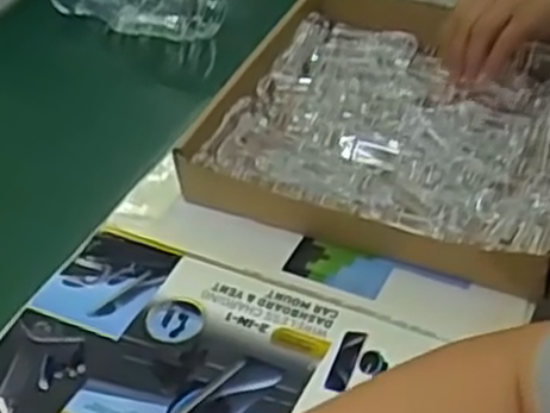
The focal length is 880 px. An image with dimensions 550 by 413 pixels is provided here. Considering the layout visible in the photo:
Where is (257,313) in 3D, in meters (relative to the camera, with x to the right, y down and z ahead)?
(-0.012, 0.076, 0.630)

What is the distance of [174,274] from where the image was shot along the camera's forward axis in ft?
2.165

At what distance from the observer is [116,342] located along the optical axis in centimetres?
62.5

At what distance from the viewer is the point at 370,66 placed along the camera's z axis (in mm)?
736

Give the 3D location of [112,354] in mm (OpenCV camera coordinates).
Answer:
(-112, 102, 616)

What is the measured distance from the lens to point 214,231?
2.286ft

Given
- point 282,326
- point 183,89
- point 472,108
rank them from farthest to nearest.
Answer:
point 183,89 → point 472,108 → point 282,326

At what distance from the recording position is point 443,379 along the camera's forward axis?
0.492 meters

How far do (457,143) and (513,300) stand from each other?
0.444 feet

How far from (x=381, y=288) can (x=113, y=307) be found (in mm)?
195

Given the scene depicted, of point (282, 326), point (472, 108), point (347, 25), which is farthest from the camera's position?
point (347, 25)

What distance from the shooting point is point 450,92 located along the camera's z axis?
747 mm

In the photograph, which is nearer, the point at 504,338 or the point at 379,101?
the point at 504,338

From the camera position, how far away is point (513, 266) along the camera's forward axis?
58.4cm

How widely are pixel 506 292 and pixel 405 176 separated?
118 millimetres

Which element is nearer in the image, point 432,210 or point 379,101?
point 432,210

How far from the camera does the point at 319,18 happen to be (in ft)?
2.636

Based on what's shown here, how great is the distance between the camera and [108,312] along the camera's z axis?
25.33 inches

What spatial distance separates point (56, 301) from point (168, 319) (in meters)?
0.087

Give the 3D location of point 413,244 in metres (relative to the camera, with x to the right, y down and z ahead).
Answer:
(0.098, 0.027, 0.620)

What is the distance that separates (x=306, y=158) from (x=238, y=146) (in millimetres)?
83

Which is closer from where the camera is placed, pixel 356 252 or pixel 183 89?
pixel 356 252

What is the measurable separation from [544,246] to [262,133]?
0.254m
